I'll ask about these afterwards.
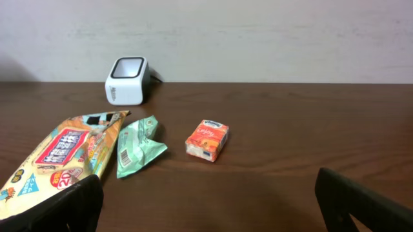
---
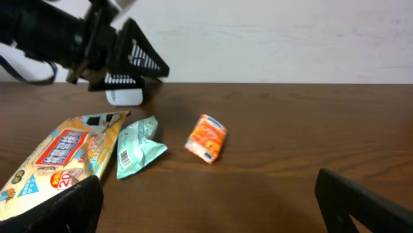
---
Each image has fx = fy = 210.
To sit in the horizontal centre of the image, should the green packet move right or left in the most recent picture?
right
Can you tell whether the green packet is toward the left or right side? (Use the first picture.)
left
